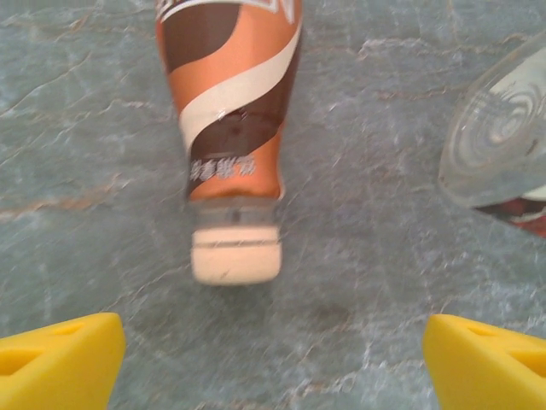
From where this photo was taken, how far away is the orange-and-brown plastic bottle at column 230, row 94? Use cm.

That's 10.9cm.

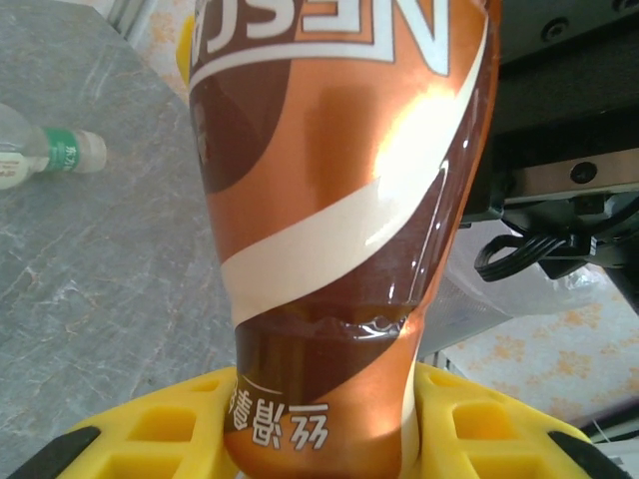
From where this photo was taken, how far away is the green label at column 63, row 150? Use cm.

That's 34.8cm.

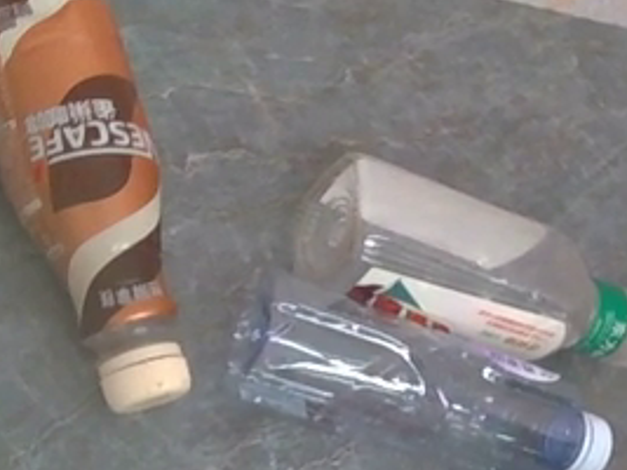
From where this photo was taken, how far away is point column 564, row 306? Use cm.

That's 42.8cm.

